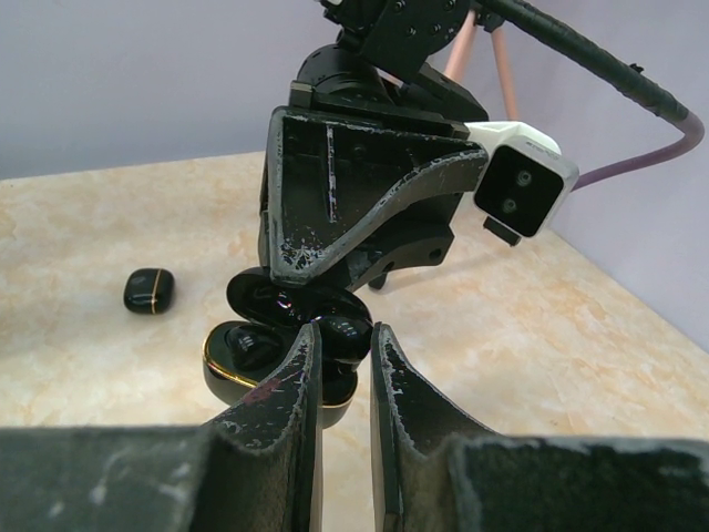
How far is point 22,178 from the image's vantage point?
592 mm

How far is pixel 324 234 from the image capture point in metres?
0.179

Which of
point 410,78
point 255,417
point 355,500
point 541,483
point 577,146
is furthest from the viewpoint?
point 577,146

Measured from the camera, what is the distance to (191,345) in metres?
0.446

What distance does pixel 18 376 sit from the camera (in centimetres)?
39.4

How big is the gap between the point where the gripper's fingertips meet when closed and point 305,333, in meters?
0.020

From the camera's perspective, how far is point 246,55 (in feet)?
2.296

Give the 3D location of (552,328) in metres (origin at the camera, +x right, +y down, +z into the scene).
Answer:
(0.229, 0.072, 0.547)

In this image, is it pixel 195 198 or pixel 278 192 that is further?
pixel 195 198

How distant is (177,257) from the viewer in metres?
0.532

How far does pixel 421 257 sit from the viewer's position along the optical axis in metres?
0.253

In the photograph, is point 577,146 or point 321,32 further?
point 321,32

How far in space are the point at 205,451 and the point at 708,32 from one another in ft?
2.180

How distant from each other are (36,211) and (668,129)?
0.744 m

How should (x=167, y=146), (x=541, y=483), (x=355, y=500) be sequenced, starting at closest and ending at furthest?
(x=541, y=483), (x=355, y=500), (x=167, y=146)

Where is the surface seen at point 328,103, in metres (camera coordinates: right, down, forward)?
(-0.012, -0.073, 0.216)

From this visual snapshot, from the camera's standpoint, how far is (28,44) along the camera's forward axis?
1.864ft

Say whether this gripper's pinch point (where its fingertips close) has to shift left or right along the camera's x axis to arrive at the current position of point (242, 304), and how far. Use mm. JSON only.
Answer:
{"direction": "left", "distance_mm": 38}

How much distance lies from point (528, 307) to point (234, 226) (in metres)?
0.371

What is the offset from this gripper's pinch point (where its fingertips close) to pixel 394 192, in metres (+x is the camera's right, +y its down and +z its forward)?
(0.017, -0.052, 0.048)

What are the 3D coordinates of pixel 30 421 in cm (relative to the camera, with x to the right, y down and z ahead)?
(-24.8, 11.9, 36.7)

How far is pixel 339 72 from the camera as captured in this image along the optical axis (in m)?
0.247

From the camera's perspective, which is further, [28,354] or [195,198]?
[195,198]

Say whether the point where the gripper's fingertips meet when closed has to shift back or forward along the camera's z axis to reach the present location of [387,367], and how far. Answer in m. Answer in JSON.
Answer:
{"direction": "back", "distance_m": 0.043}

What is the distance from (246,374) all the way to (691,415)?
20.36 inches

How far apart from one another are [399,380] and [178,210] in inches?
21.85

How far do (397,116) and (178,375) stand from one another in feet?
1.013
